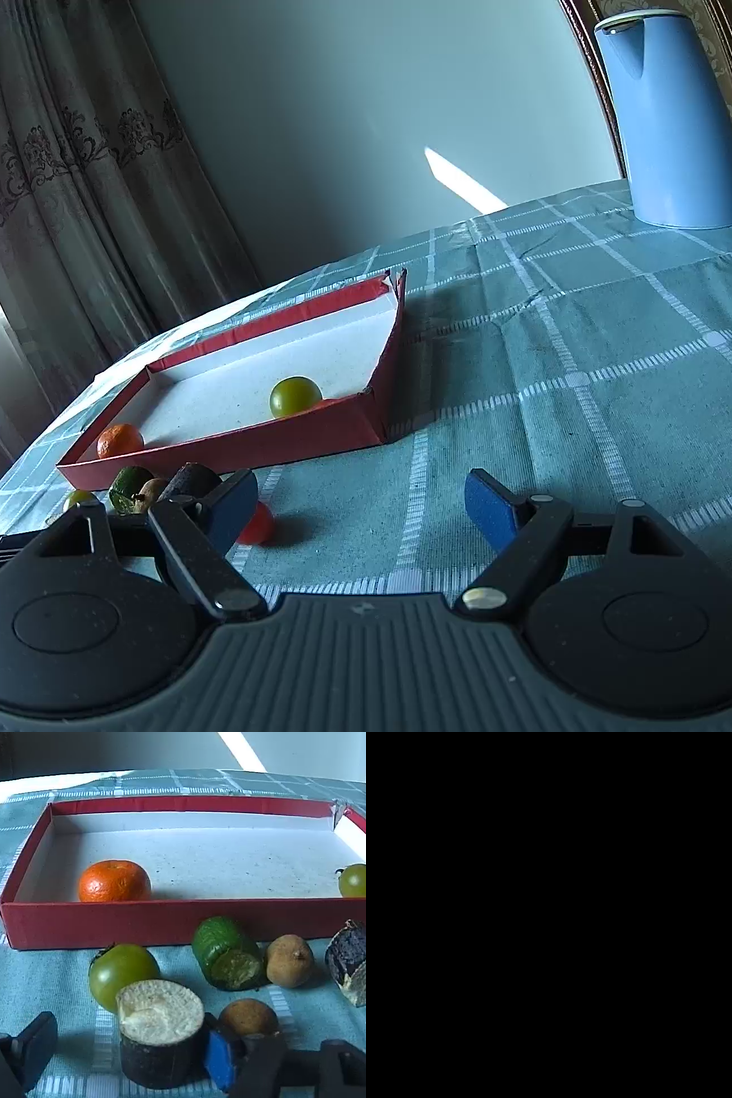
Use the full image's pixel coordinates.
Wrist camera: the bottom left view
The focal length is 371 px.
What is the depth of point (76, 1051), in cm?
16.0
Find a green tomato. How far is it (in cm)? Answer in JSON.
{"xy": [360, 881], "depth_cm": 22.6}
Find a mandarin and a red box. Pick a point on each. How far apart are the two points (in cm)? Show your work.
Mandarin: at (116, 882), depth: about 21.6 cm
Red box: at (171, 920), depth: about 20.1 cm
Gap across the image: about 3.8 cm
Depth gap = 21.6 - 20.1 = 1.5 cm
Distance = sqrt(gap across the image^2 + depth gap^2) = sqrt(3.8^2 + 1.5^2) = 4.1 cm
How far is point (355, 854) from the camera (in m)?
0.318
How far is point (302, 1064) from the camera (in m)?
0.086
